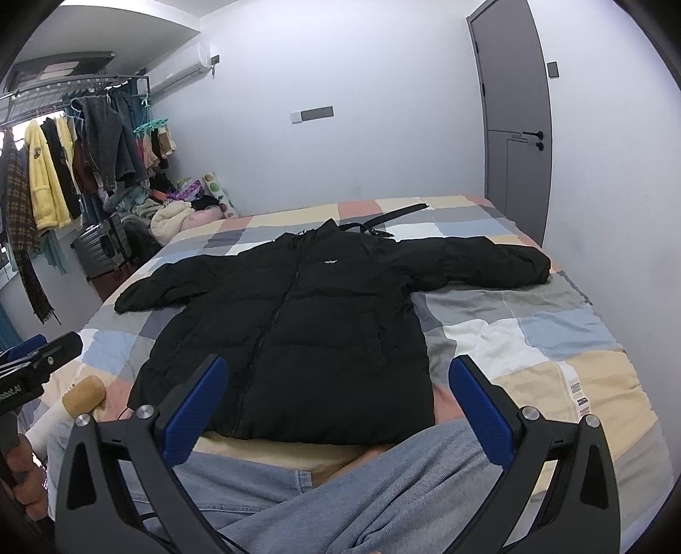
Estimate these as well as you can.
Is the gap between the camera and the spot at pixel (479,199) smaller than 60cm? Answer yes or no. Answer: no
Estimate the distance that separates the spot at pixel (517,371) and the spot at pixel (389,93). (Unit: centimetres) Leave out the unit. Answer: 203.3
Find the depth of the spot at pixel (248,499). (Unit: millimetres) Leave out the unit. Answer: 225
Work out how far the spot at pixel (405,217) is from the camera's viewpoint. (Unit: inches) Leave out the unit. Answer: 39.5
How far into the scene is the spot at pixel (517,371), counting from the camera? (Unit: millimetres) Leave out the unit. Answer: 326
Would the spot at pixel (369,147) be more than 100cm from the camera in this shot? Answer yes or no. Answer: yes
